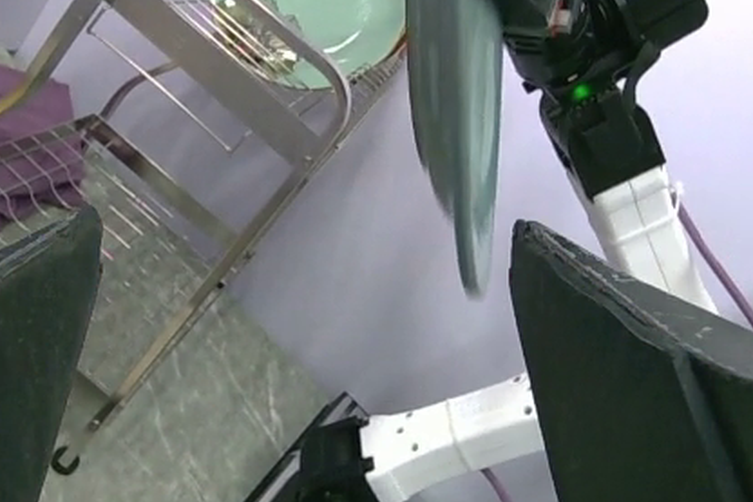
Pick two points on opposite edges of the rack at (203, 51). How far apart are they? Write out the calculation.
Physical span ≈ 20.9 cm
Edges: (20, 86), (240, 266)
Span in pixels = sqrt((240 - 20)^2 + (266 - 86)^2) = 284 px
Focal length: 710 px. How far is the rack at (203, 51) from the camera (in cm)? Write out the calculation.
Distance from the camera = focal length * physical span / span in pixels = 710 * 20.9 / 284 = 52.2 cm
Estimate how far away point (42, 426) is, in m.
0.12
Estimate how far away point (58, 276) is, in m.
0.13
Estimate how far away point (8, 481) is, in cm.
10.9
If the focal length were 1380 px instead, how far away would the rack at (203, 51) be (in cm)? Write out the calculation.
Distance from the camera = focal length * physical span / span in pixels = 1380 * 20.9 / 284 = 101.6 cm
